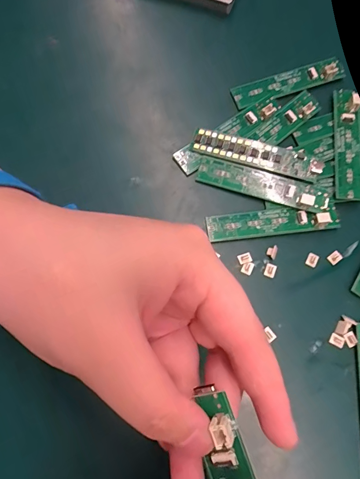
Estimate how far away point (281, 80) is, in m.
0.243
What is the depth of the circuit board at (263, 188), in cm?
22.3
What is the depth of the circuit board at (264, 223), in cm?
21.8
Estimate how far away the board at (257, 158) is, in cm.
22.5
